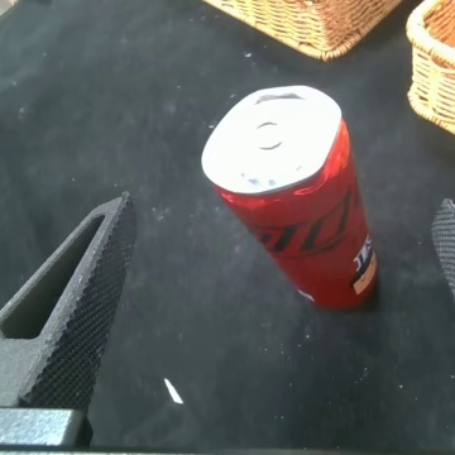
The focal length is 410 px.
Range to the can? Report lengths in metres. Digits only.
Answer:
0.157
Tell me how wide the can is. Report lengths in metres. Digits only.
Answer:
0.053
